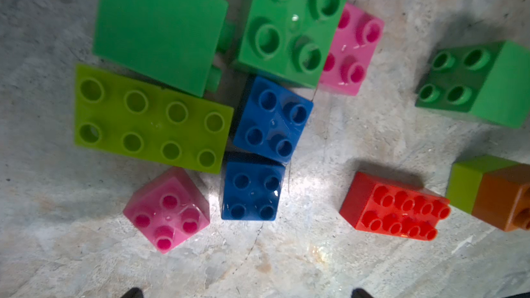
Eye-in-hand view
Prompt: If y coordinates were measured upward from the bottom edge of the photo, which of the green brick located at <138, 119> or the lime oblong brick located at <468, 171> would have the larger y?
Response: the green brick

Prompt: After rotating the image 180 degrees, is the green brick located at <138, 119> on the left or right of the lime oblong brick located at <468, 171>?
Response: right

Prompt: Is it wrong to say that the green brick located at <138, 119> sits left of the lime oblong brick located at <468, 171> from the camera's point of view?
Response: no

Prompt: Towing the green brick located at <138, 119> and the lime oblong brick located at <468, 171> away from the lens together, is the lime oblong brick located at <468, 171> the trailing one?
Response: no

